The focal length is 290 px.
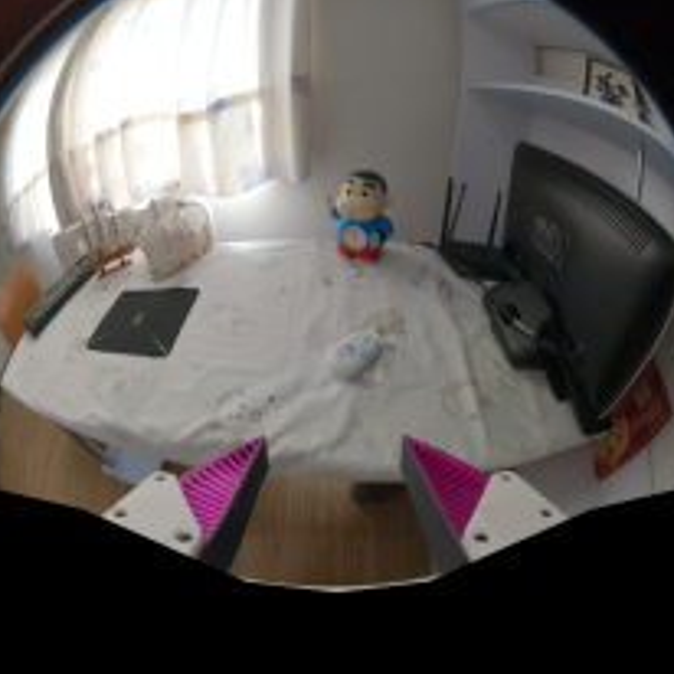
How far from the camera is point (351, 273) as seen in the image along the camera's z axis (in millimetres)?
658

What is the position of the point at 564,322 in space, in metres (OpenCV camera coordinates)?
(0.409, -0.025, 0.392)

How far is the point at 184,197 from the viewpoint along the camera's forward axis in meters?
0.830

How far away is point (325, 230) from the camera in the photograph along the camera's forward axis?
98.2 centimetres

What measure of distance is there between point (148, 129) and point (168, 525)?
3.641ft

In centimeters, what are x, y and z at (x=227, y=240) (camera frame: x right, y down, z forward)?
(-42.2, -37.0, 100.3)

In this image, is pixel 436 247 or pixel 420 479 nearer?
pixel 420 479

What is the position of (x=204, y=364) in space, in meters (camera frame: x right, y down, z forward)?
(-0.228, 0.048, 0.455)

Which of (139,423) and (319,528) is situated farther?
(319,528)

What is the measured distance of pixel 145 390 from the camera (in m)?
0.402

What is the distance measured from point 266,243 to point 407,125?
23.14 inches

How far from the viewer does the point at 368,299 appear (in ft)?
1.947

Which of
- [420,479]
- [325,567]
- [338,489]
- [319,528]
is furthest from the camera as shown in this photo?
[338,489]

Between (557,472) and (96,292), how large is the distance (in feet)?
4.655

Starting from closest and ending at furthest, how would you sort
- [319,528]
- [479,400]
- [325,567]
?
[479,400] < [325,567] < [319,528]

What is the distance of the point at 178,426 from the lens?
36.7 centimetres

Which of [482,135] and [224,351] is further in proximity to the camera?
[482,135]

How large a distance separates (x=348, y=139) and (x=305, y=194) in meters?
0.245

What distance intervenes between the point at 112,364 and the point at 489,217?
119.0 centimetres

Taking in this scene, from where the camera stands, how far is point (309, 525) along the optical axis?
3.031 ft

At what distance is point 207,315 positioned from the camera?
1.770ft

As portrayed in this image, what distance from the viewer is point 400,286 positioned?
2.072ft
